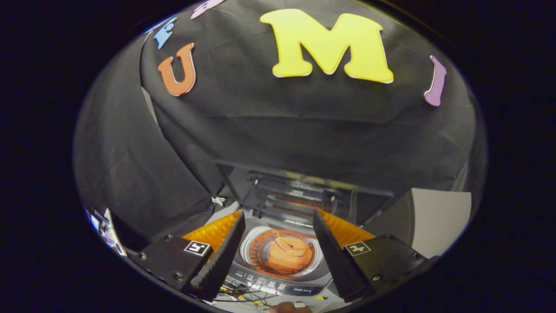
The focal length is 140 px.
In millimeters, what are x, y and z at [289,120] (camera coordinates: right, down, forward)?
(27, -164, 512)

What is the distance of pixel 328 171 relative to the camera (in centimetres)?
66.7

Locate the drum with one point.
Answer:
(254, 243)

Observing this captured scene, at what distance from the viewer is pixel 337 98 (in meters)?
0.383

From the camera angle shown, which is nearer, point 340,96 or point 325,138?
point 340,96

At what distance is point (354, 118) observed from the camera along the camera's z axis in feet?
1.383

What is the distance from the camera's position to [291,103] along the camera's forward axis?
1.486ft

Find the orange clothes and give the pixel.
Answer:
[289, 254]

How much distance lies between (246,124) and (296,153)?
0.891 ft

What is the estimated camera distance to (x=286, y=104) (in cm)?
46.1

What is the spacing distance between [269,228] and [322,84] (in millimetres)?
520

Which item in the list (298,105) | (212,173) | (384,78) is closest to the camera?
(384,78)

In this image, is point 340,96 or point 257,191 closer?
point 257,191

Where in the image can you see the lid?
(299,198)

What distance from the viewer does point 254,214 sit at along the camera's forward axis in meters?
0.371

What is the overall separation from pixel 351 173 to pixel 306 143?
294 mm

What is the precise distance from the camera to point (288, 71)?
352mm

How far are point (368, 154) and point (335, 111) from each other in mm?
263

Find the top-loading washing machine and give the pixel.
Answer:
[282,284]

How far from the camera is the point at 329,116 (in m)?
0.448

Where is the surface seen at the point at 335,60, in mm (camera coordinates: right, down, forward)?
(150, -319, 274)
